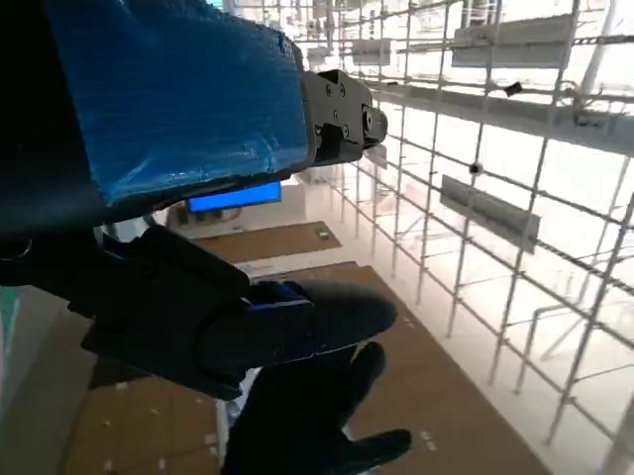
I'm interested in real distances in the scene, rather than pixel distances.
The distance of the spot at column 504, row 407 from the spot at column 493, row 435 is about 0.25 metres.
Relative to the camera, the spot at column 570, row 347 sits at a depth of 2.48 metres.
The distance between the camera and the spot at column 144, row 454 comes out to 2.00 metres.
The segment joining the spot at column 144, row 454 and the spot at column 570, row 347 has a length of 2.61 metres.
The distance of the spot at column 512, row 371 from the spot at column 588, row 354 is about 0.46 metres.
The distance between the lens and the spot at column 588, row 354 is 2.38 metres.
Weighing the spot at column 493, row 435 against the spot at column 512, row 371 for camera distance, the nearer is the spot at column 493, row 435.
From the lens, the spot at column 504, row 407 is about 2.35 metres away.
